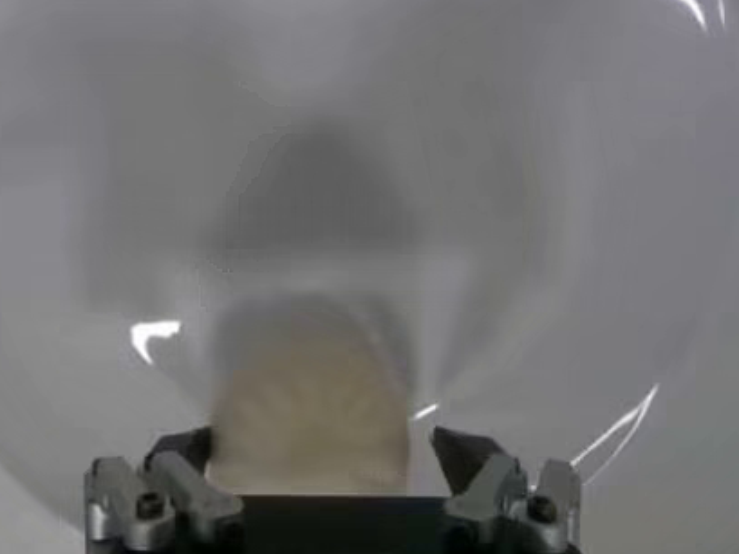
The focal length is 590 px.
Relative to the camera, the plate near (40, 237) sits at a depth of 215 mm.
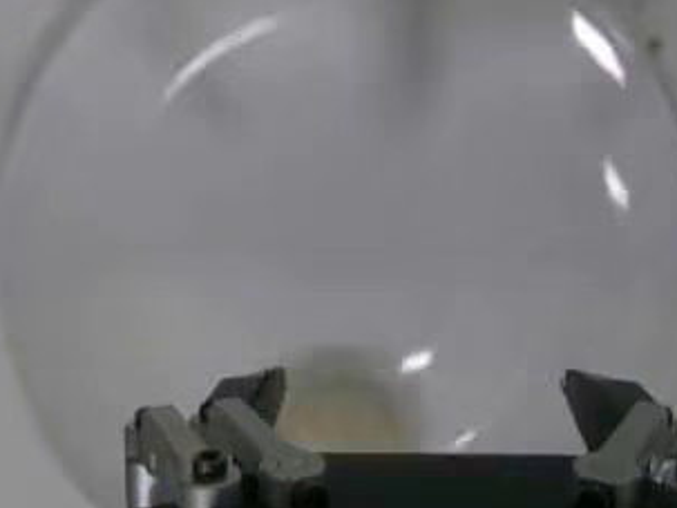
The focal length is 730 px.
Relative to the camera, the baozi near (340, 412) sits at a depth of 352 mm.
